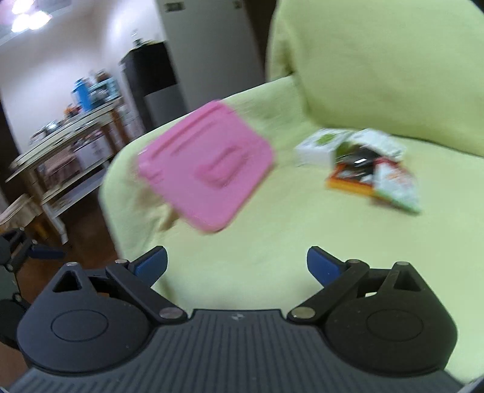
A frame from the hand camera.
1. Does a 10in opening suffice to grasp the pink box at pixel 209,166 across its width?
yes
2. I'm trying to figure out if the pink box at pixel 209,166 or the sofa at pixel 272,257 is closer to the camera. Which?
the sofa
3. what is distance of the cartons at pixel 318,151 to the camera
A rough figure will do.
39cm
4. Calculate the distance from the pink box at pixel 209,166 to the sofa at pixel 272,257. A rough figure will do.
18cm
